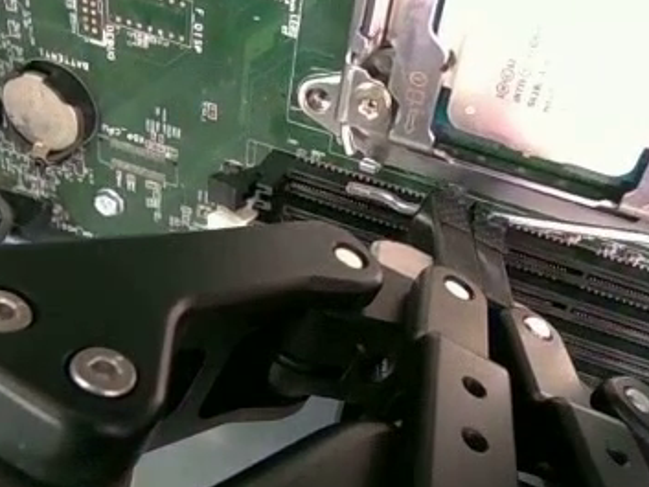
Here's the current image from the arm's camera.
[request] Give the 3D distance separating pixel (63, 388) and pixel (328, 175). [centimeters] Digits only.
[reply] 11
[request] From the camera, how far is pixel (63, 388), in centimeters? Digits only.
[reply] 7
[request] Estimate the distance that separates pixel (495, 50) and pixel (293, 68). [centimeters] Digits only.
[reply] 5
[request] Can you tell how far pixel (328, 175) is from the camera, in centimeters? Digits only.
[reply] 17
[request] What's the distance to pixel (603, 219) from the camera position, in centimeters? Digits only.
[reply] 15
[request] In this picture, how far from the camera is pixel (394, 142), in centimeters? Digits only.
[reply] 15
